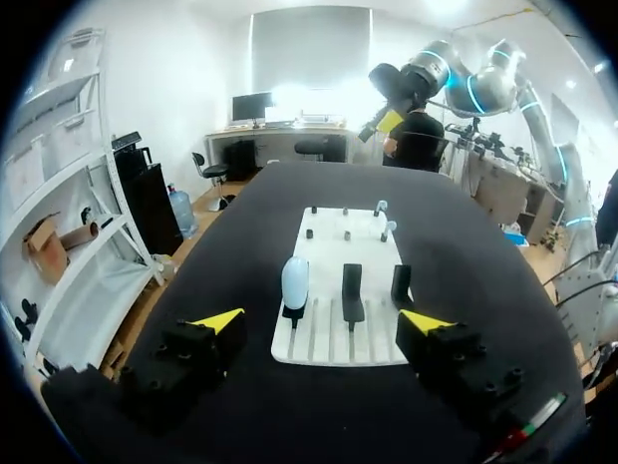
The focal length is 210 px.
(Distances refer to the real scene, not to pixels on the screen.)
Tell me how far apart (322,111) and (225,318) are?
257.9 centimetres

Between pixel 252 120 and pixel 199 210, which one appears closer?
pixel 199 210

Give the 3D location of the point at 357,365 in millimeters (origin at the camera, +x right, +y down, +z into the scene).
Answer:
(44, 126, 165)

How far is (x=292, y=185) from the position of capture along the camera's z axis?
21.22 inches

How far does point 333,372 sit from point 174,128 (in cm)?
226.4

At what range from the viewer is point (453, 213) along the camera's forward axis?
0.417 meters

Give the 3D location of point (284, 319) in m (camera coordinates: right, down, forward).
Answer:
(-0.027, 0.094, 0.211)

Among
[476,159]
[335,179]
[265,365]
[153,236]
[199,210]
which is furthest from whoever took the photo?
[199,210]

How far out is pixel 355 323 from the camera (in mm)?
203

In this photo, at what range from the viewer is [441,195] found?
50.0 cm

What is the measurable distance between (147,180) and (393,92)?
1516mm

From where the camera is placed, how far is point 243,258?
0.992ft

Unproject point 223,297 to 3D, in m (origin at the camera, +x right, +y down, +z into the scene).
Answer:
(-0.108, 0.082, 0.240)

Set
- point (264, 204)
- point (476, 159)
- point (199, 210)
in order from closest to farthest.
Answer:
point (264, 204), point (476, 159), point (199, 210)

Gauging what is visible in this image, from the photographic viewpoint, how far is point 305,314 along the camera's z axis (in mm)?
216

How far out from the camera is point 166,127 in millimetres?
1467

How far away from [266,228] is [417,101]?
0.348 metres

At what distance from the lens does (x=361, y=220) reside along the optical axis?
0.380m

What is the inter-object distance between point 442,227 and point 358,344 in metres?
0.313

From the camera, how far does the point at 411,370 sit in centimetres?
15.3

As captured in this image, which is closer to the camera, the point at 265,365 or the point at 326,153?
the point at 265,365

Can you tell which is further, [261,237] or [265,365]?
[261,237]

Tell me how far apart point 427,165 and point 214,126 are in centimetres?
234.5
